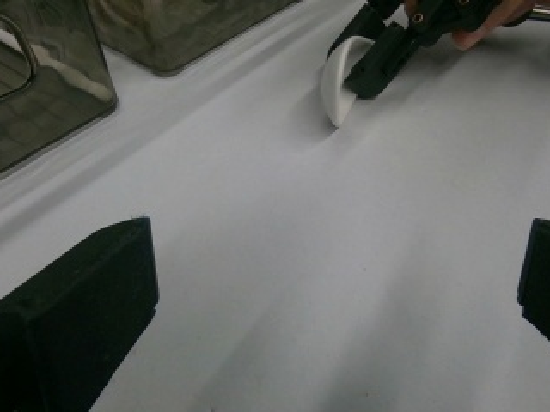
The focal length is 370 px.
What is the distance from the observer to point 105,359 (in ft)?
0.241

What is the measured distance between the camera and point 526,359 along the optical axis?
13.0 centimetres

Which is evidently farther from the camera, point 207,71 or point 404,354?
point 207,71

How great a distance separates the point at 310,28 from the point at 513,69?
0.482 feet

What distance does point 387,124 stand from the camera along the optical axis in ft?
0.680

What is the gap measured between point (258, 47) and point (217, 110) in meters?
0.071

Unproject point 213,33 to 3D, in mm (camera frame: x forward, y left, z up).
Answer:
(231, 37, 106)

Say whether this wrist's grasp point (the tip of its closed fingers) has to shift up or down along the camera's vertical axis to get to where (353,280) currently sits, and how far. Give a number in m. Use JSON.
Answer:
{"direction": "down", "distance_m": 0.023}

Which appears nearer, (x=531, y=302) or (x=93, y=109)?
(x=531, y=302)

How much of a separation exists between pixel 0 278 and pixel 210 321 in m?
0.080

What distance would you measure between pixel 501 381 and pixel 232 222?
119 mm

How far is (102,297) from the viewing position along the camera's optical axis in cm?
7.2

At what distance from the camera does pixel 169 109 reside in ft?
0.683

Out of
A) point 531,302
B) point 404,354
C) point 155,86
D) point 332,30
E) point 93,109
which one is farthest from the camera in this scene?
point 332,30

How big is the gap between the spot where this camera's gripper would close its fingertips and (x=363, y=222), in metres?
0.057

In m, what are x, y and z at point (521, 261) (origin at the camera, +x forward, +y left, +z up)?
(0.155, -0.108, -0.025)

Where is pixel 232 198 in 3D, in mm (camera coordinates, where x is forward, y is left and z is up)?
(172, 19, 4)

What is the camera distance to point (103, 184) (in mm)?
175

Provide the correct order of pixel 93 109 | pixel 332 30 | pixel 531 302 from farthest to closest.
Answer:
pixel 332 30 → pixel 93 109 → pixel 531 302

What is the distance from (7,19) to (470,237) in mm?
204

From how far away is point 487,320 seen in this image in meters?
0.139

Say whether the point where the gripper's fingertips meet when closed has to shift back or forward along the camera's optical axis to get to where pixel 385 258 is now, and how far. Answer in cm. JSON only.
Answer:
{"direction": "forward", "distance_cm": 4.3}

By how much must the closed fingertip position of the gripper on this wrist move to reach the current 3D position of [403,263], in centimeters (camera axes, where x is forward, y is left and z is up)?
(4.1, -3.5, -1.7)

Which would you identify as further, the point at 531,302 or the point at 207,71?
the point at 207,71

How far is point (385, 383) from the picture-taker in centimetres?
12.5

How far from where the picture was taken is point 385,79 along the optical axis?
8.08 inches

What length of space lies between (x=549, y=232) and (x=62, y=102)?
0.193 meters
